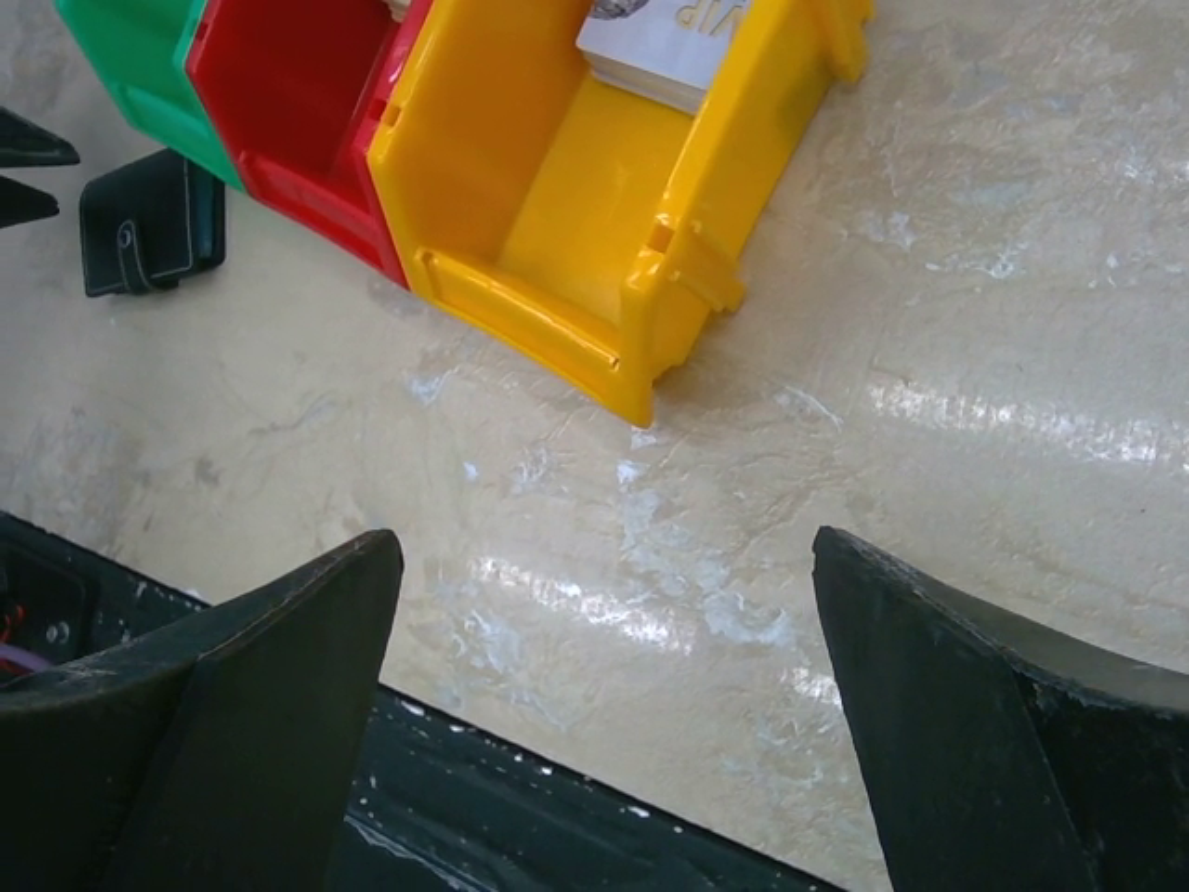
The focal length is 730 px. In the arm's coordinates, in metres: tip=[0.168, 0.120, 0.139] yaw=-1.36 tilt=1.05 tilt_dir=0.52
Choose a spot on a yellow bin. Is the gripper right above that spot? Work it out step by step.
Yellow bin: pixel (576, 214)
Where the gripper would land: (771, 537)
Gap right in the picture ≈ -0.075 m
Gap up in the picture ≈ 0.132 m
Picture right, in the arm's axes = (cos(yaw), sin(yaw)) = (cos(-1.36), sin(-1.36)) = (0.209, -0.978)
Picture up, in the arm's axes = (-sin(yaw), cos(yaw)) = (0.978, 0.209)
Move = gap right * picture right + gap up * picture up = -0.075 * (0.209, -0.978) + 0.132 * (0.978, 0.209) = (0.113, 0.101) m
Target = tip + move = (0.168, 0.120) + (0.113, 0.101) = (0.281, 0.221) m
Distance to move = sqrt(0.113^2 + 0.101^2) = 0.152 m
Lined up (within 0.02 m)? 0.152 >= 0.02, so no
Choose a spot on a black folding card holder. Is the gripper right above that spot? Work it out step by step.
Black folding card holder: pixel (151, 214)
Where the gripper would land: (771, 537)
Gap right in the picture ≈ -0.339 m
Gap up in the picture ≈ 0.177 m
Picture right, in the arm's axes = (cos(yaw), sin(yaw)) = (cos(-1.36), sin(-1.36)) = (0.209, -0.978)
Picture up, in the arm's axes = (-sin(yaw), cos(yaw)) = (0.978, 0.209)
Move = gap right * picture right + gap up * picture up = -0.339 * (0.209, -0.978) + 0.177 * (0.978, 0.209) = (0.102, 0.369) m
Target = tip + move = (0.168, 0.120) + (0.102, 0.369) = (0.270, 0.489) m
Distance to move = sqrt(0.102^2 + 0.369^2) = 0.383 m
Lined up (within 0.02 m)? 0.383 >= 0.02, so no
